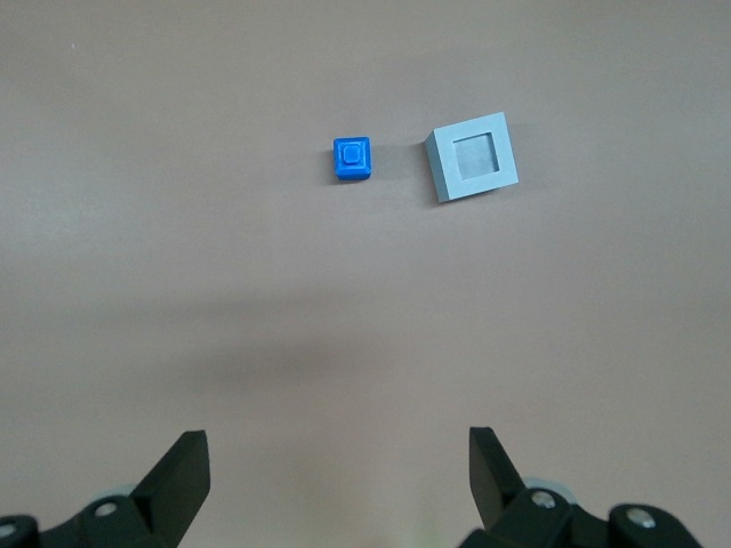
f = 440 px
viewer distance to the spot at <640, 186>: 63.1 cm
the spot at <280, 183> distance to camera: 62.6 cm
the spot at <709, 472> depth from viewpoint: 67.6 cm
